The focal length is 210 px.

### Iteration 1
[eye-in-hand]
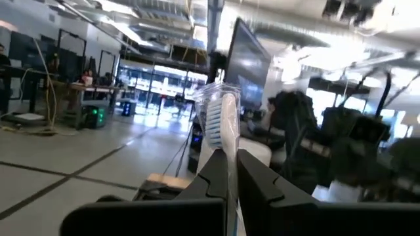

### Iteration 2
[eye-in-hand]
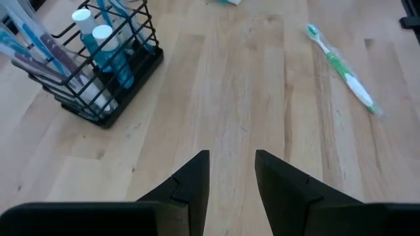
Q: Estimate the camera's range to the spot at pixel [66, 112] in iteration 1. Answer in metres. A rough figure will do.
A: 3.9
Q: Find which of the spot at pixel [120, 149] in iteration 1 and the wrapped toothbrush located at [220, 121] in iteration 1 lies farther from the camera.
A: spot at pixel [120, 149] in iteration 1
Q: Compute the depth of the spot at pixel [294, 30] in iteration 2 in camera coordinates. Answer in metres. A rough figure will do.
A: 0.4
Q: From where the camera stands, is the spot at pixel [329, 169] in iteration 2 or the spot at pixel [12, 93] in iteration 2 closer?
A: spot at pixel [329, 169] in iteration 2
